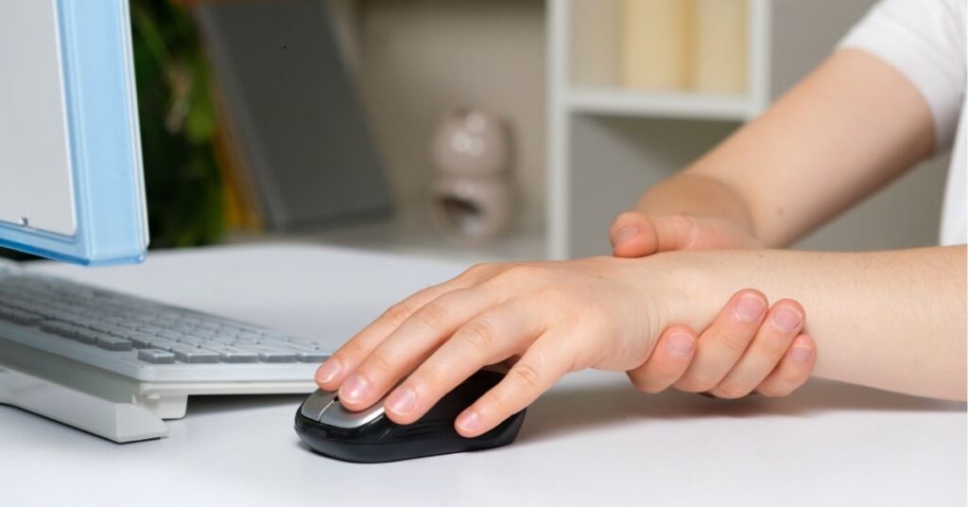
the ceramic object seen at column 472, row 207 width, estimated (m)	0.09
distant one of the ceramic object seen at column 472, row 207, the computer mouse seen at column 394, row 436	ceramic object
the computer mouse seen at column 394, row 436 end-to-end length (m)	0.09
